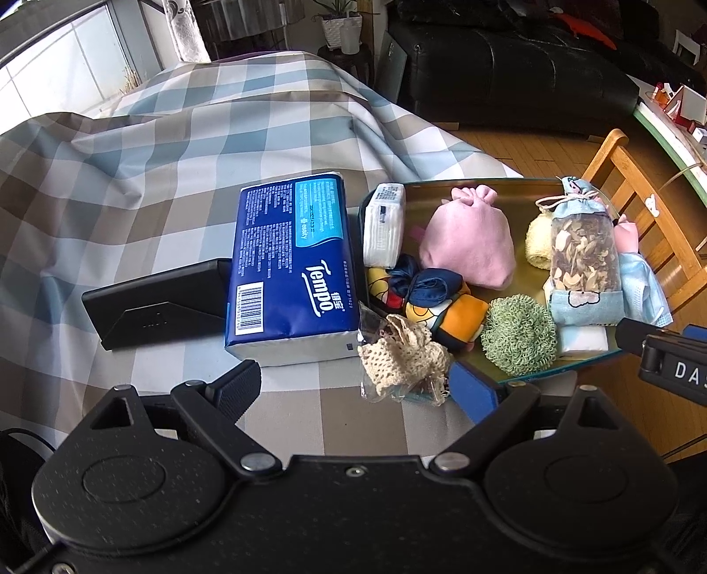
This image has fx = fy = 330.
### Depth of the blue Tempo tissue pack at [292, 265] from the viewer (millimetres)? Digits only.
233

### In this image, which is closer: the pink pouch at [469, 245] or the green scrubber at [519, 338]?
green scrubber

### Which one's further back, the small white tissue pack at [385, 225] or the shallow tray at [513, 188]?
shallow tray

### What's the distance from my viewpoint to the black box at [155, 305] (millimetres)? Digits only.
245

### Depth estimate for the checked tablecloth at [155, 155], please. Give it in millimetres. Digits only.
395

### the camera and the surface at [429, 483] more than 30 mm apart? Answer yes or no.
yes

